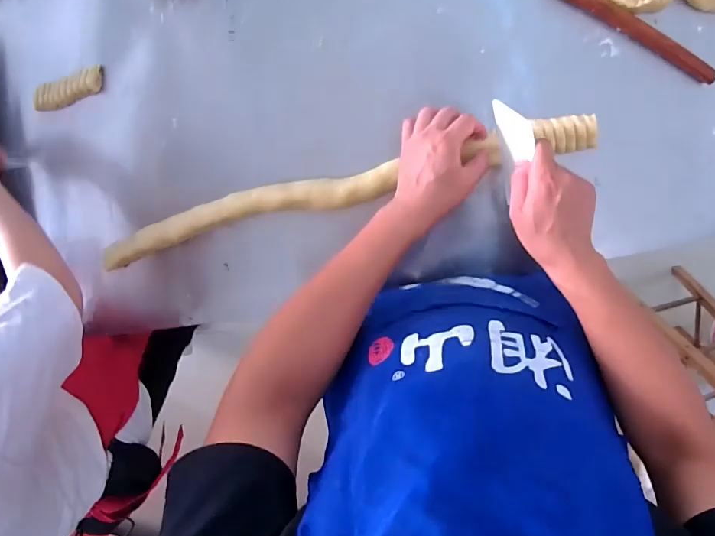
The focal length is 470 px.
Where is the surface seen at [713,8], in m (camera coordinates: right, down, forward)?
(0.467, -0.365, 0.438)

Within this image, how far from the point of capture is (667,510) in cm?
32.3

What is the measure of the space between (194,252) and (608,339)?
1.771 ft

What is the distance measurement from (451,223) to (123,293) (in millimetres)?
544

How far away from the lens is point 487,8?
514mm

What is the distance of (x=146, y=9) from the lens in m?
0.562

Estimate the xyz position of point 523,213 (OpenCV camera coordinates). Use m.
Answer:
(0.167, -0.055, 0.454)

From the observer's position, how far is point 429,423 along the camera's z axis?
0.323 meters

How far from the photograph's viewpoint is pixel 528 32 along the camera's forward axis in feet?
1.684

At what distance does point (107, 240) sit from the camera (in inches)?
27.84

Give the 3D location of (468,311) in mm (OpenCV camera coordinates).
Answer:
(111, 44, 469)

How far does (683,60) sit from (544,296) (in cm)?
37.2

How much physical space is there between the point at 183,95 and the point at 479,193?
46.7 cm

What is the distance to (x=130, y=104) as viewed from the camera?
2.023 feet

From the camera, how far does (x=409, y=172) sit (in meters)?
0.517

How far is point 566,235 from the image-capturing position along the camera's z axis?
0.439 metres

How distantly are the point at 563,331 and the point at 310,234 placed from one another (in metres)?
0.340
